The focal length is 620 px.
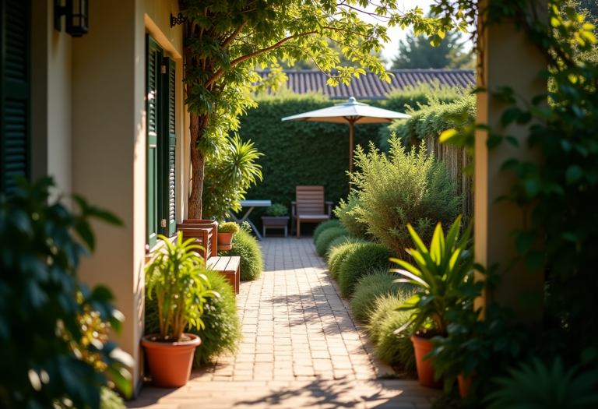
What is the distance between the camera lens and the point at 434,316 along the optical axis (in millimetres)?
4273

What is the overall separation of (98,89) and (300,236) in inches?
396

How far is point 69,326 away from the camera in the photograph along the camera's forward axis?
7.42ft

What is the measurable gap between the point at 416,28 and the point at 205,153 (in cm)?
292

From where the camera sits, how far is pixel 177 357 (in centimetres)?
416

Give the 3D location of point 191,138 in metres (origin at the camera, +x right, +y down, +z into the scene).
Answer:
(-1.33, -0.82, 7.72)

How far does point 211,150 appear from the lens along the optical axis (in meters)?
7.71

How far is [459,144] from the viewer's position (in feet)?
11.4

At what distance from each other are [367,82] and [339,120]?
8.12 meters

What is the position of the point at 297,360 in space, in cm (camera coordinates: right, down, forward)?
(-1, 123, 493)

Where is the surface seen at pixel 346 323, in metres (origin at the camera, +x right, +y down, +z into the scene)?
(0.47, 1.18, 6.18)

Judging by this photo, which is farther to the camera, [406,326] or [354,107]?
[354,107]

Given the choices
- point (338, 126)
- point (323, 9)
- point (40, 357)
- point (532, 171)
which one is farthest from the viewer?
point (338, 126)

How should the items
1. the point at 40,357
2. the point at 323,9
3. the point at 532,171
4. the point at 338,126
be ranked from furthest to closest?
1. the point at 338,126
2. the point at 323,9
3. the point at 532,171
4. the point at 40,357

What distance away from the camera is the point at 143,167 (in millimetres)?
4445

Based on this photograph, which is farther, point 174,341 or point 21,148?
point 174,341

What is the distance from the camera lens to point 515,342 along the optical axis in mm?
3309

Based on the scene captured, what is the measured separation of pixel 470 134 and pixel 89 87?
7.95 feet

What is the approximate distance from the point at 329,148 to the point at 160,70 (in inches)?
329

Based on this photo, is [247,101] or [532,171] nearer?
[532,171]

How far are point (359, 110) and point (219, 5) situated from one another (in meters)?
5.26

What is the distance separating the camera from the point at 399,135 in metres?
11.4

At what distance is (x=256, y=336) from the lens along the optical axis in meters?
5.63
